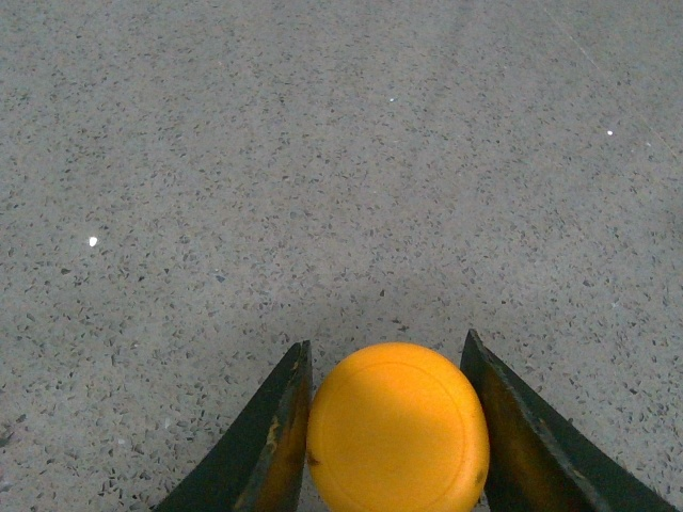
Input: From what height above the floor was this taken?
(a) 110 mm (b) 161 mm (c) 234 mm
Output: (b) 161 mm
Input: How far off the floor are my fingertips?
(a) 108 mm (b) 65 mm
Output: (b) 65 mm
